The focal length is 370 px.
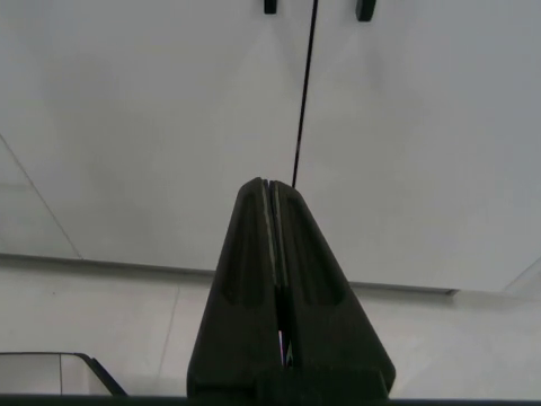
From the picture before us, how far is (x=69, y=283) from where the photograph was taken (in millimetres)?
772

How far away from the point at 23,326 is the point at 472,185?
2.792ft

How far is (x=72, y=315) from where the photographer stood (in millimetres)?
732

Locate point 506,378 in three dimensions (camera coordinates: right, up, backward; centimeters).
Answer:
(44.0, -32.8, -72.0)

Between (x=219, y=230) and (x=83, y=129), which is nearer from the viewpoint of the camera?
(x=83, y=129)

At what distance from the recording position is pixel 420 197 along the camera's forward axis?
0.550 m

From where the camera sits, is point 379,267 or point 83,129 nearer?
point 83,129

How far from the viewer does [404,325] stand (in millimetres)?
768

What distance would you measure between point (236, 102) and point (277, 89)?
5.0 cm

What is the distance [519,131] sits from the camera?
17.76 inches

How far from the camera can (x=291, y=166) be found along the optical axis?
1.652ft

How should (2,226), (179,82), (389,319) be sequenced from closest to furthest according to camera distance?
(179,82)
(2,226)
(389,319)

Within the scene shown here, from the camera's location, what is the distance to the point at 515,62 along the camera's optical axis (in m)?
0.382

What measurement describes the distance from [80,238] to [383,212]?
0.534 metres

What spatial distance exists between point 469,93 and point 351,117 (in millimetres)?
124

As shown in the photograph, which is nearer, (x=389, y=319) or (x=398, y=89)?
(x=398, y=89)

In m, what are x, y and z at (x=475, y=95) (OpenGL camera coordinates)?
(0.219, 0.116, -0.413)

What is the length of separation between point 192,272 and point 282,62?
555mm

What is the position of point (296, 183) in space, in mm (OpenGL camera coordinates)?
(37, 27, -528)

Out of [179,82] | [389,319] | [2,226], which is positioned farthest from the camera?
[389,319]

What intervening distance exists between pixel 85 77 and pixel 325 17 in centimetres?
26.0

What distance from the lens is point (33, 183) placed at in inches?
20.86

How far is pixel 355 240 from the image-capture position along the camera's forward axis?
65.3 cm
